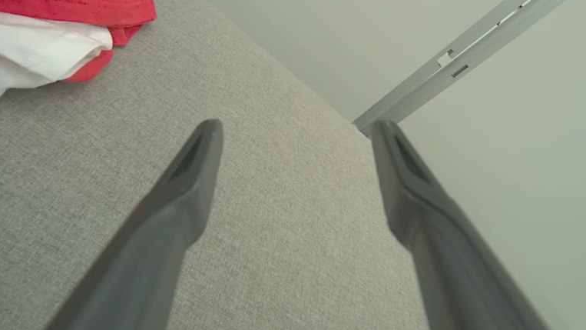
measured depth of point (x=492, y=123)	81.5 cm
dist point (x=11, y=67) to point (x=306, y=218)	23.0 cm
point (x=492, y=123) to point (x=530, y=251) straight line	42.5 cm
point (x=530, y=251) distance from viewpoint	102.8 cm
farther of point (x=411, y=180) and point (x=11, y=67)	point (x=11, y=67)
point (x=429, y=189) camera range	8.2 cm
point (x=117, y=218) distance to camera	21.1 cm
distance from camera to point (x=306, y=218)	32.0 cm
